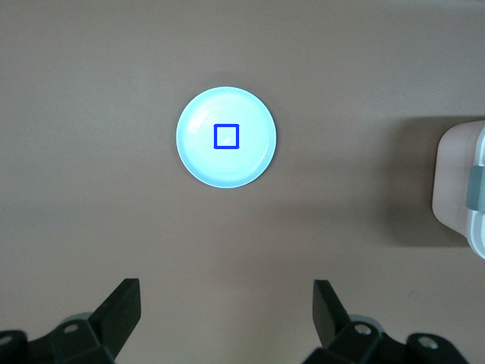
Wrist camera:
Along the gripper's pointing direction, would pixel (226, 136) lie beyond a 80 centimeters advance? No
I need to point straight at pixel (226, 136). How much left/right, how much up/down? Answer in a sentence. Shift it 2.6 centimeters left and 12.0 centimeters up.
